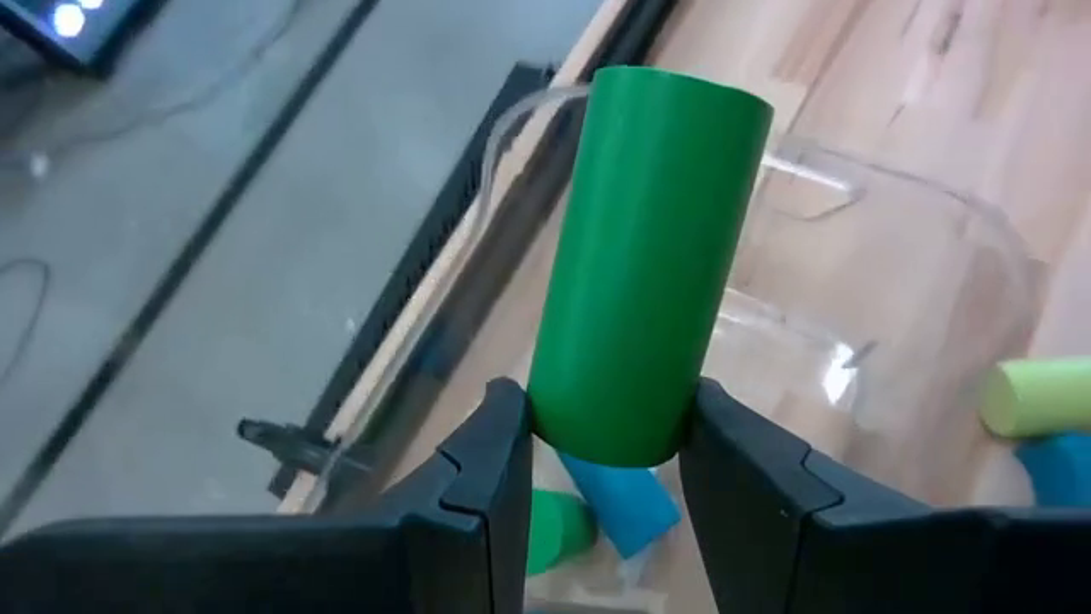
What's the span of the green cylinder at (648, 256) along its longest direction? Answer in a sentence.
It's about 6.0 cm long.
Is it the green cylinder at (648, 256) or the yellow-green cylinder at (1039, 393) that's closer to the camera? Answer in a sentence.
The green cylinder sits closer.
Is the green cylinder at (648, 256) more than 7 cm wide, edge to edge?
no
